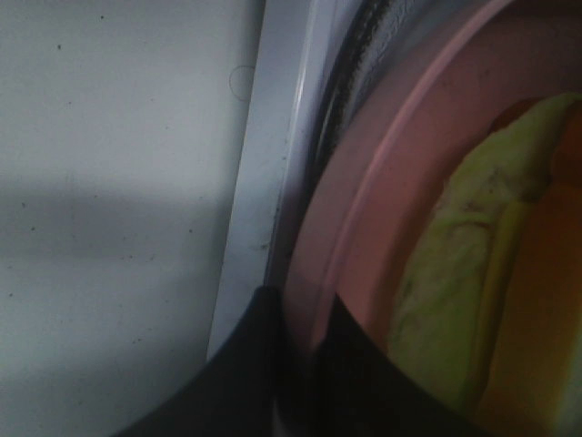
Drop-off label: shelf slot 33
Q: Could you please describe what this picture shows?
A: A dim close-up shows a pinkish rounded rim with yellow-green and orange items inside it, next to a pale speckled surface, with dark shapes at the bottom edge.
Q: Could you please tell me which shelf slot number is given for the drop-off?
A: The drop-off is shelf slot 33.
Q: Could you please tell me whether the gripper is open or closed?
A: It's too dark to tell.
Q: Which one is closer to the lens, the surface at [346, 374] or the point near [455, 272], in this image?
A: the surface at [346, 374]
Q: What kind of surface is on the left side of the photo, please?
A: A pale, speckled flat surface.
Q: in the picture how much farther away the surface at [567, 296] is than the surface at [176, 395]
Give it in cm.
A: 4.3 centimetres
